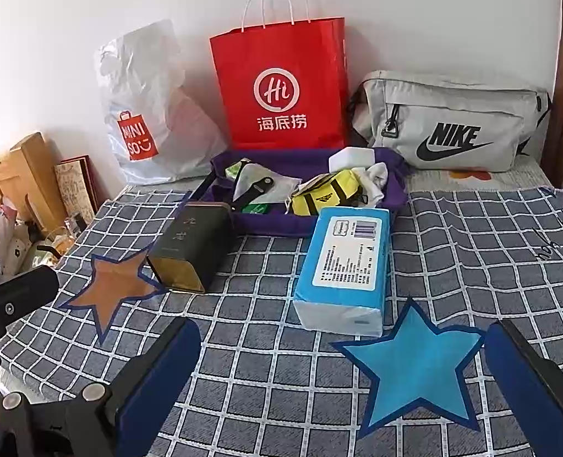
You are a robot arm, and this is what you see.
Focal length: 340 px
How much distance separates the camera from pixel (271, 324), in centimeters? The camera is 38.1 centimeters from pixel (271, 324).
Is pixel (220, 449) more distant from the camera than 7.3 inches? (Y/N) Y
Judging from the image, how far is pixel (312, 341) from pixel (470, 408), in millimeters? Best guess: 180 millimeters.
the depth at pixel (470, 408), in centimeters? Maybe 24.9 centimeters.
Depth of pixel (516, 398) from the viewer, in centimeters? Roughly 7.2 centimeters.
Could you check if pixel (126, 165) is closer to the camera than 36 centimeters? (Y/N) N
